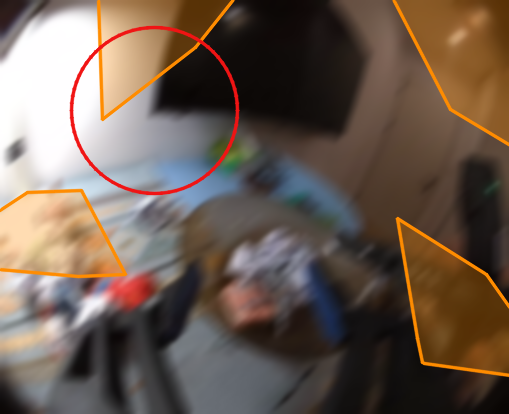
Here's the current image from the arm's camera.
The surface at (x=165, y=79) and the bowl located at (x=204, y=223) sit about 27.0 centimeters from each other.
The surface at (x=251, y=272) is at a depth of 23.1 centimeters.
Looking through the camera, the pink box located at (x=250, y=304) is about 18.7 centimeters away.
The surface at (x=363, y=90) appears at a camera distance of 92.8 centimeters.
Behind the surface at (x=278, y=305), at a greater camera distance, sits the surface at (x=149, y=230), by 9.3 centimeters.
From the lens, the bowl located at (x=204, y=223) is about 25.1 centimeters away.
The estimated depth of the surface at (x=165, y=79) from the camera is 26.7 centimeters.
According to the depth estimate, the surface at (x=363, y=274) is 24.7 centimeters from the camera.
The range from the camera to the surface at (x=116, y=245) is 24.0 centimeters.
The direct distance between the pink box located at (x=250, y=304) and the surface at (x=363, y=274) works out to 17.7 centimeters.
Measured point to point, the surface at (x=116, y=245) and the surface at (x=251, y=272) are 20.5 centimeters apart.
